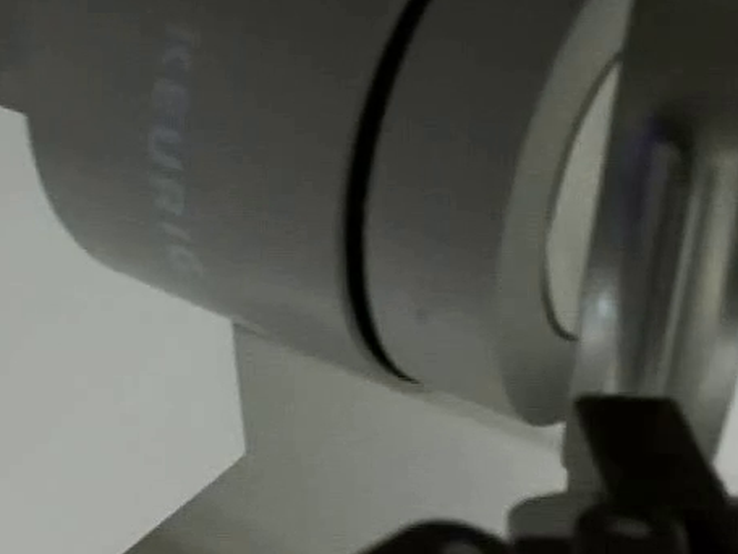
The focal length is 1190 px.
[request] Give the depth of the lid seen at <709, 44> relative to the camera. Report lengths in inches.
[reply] Estimated at 6.9 inches.
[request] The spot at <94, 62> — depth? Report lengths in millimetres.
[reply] Its depth is about 252 millimetres.
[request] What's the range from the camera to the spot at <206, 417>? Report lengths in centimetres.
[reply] Its depth is about 67.4 centimetres.
